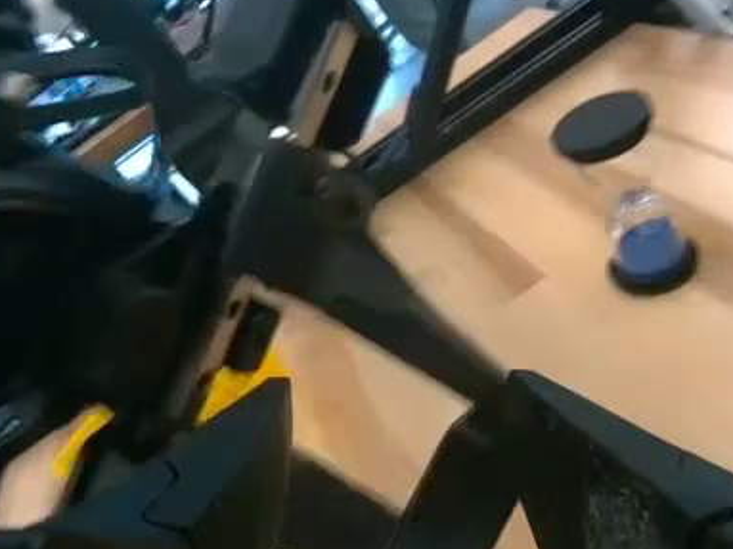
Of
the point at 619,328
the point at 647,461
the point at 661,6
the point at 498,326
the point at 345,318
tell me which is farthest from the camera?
the point at 661,6

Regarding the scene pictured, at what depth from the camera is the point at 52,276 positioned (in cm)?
12.7

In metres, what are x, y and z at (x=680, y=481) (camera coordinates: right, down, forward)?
(0.034, 0.022, 0.067)

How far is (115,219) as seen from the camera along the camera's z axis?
0.441 feet

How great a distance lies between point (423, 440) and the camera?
0.342 metres

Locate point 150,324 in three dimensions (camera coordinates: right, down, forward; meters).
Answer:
(-0.048, 0.011, 0.135)

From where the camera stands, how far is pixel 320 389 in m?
0.419

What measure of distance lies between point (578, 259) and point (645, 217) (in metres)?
0.064

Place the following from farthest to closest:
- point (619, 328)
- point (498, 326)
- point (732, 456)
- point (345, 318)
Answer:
point (498, 326)
point (619, 328)
point (732, 456)
point (345, 318)

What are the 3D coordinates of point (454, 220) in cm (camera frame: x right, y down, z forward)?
(6.8, -4.1, 48.4)

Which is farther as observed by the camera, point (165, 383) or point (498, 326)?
point (498, 326)

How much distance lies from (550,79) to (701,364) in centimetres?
35.0

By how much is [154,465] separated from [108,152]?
6.065ft

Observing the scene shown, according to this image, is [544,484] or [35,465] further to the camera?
[35,465]

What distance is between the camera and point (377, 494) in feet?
1.084

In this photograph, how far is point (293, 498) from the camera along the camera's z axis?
0.135 metres

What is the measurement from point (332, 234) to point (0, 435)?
605 mm

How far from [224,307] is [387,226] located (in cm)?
38.9

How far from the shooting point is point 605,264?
1.206ft

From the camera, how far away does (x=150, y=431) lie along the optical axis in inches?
5.68

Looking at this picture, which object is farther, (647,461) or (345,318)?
(345,318)

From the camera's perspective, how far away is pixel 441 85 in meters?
0.539

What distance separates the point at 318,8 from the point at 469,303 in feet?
0.948
